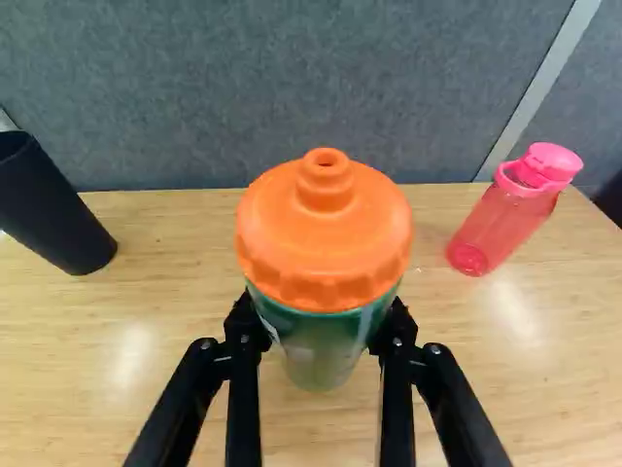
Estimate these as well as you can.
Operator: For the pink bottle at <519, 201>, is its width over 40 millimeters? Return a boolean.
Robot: true
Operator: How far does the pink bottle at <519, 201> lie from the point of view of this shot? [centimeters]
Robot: around 21.9 centimeters
